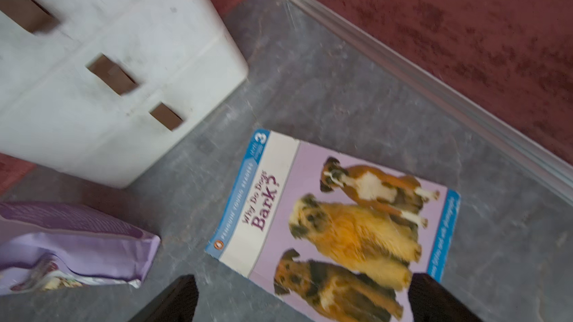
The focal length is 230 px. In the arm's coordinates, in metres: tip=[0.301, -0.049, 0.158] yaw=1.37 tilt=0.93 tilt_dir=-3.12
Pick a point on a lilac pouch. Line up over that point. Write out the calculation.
Lilac pouch: pixel (45, 246)
Where the gripper would land: (342, 280)
Error right in the picture ≈ -0.233 m
Error up in the picture ≈ 0.023 m
Picture right, in the arm's axes = (cos(yaw), sin(yaw)) = (cos(1.37), sin(1.37)) = (0.199, 0.980)
Picture up, in the arm's axes = (-sin(yaw), cos(yaw)) = (-0.980, 0.199)
Move = error right · picture right + error up · picture up = -0.233 · (0.199, 0.980) + 0.023 · (-0.980, 0.199) = (-0.069, -0.224) m
Goal = tip + move = (0.301, -0.049) + (-0.069, -0.224) = (0.232, -0.273) m
Length of the move = √((-0.069)² + (-0.224)²) = 0.234 m
Lined up to begin with (within 0.02 m)? 0.234 ≥ 0.02, so no
